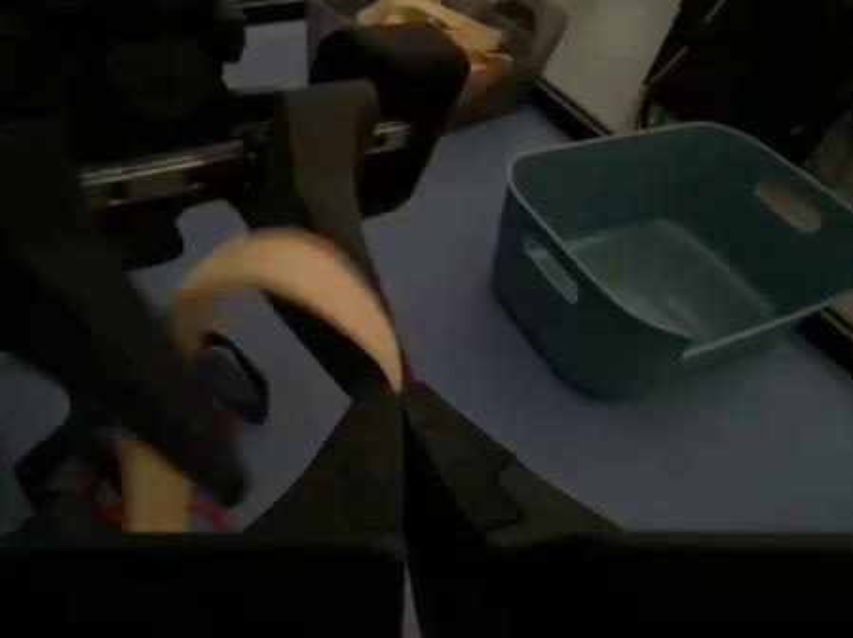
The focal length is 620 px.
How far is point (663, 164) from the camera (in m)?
0.423
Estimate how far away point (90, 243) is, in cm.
11.3
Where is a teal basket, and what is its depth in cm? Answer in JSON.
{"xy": [679, 245], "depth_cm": 44.7}
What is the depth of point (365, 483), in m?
0.067
